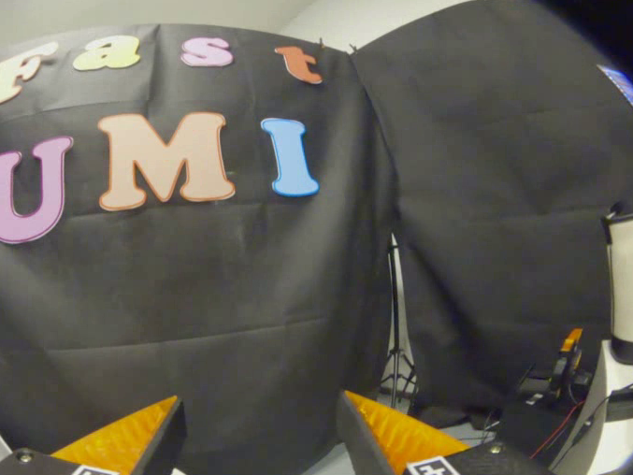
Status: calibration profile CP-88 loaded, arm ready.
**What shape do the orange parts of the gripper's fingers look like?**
Roughly triangular

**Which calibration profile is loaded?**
CP-88

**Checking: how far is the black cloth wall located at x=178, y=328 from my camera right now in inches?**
approximately 26.9 inches

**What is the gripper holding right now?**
Nothing

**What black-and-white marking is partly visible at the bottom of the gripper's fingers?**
Square, blocky marker patterns

